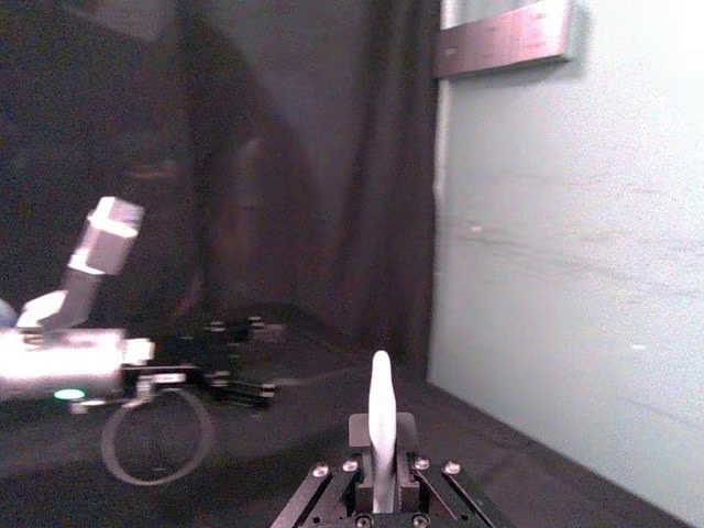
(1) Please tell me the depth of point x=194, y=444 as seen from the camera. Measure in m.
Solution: 0.462 metres
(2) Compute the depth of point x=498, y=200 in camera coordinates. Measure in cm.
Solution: 84.0 centimetres
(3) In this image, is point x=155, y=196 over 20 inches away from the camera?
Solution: yep
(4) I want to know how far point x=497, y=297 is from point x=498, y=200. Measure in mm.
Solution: 192 millimetres
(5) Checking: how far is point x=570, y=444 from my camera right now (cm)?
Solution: 77.7 centimetres
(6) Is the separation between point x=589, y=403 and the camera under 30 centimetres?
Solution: nope
